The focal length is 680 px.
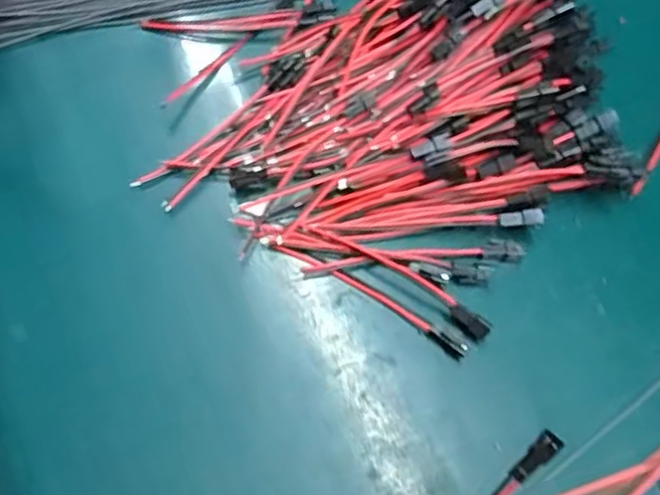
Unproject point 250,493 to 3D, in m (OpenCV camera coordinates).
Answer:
(-0.032, 0.101, 0.271)

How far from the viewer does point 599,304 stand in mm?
322

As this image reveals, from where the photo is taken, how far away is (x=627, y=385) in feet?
1.00

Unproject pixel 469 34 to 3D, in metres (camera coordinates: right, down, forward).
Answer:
(0.064, -0.100, 0.337)

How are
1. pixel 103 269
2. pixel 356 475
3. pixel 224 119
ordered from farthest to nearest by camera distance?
pixel 224 119
pixel 103 269
pixel 356 475

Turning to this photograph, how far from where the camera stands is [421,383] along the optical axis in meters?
0.30

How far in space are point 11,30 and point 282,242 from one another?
0.611 ft

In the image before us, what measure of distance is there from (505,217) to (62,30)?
245 millimetres

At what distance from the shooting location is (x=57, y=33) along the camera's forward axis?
352 mm

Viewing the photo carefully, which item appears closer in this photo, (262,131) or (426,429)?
(426,429)

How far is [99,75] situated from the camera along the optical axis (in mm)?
346

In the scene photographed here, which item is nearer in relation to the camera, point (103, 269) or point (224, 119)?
point (103, 269)

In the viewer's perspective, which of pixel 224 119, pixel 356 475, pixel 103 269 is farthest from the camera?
pixel 224 119

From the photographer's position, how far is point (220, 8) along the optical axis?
369 mm

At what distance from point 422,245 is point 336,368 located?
0.07m

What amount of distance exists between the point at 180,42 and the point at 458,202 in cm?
16.7

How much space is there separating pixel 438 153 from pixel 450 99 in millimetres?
28

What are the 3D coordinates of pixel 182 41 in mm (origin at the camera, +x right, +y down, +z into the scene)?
(-78, -109, 359)

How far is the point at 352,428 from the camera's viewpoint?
0.29 m

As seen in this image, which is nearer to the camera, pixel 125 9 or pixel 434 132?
pixel 434 132

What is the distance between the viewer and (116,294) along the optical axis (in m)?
0.30

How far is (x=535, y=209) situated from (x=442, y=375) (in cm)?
8.7

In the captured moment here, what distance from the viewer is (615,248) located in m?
0.34
